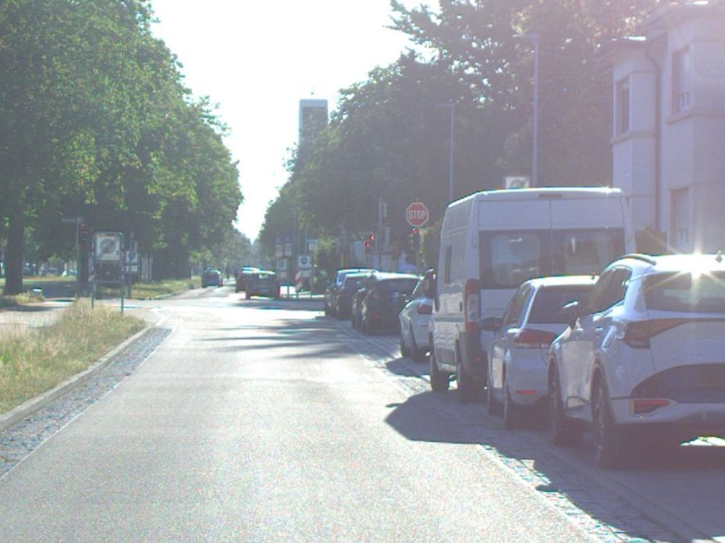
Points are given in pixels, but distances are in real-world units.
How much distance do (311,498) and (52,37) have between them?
55.4 meters

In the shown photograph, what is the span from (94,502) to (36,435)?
23.4 feet

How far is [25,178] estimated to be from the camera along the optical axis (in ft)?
246

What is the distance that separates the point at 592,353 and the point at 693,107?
38752 millimetres

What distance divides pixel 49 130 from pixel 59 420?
44345mm

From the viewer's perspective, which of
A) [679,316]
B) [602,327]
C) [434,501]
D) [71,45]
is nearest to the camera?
[434,501]

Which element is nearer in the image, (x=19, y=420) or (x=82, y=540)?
(x=82, y=540)

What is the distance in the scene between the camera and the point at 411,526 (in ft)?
52.4

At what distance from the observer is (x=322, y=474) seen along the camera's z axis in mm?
19400

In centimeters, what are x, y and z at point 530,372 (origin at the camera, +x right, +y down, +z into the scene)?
(161, 96, 2586)

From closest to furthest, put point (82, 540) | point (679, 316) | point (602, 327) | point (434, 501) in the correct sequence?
1. point (82, 540)
2. point (434, 501)
3. point (679, 316)
4. point (602, 327)

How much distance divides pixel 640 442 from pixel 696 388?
0.69 meters

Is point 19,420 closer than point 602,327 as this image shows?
No

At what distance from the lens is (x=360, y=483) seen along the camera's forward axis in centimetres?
1879

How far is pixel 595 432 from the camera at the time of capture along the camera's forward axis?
75.8 ft

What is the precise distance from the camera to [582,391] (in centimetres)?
2292

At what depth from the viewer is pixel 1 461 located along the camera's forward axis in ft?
69.5

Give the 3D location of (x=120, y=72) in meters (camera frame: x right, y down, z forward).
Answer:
(-6.61, -5.40, 73.45)

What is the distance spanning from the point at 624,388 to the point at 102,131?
55.4 metres

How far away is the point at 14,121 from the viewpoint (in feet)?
230

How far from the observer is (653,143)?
66906 mm

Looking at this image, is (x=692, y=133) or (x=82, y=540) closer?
(x=82, y=540)

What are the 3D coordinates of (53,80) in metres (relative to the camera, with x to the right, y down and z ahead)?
(-8.21, -5.05, 71.42)
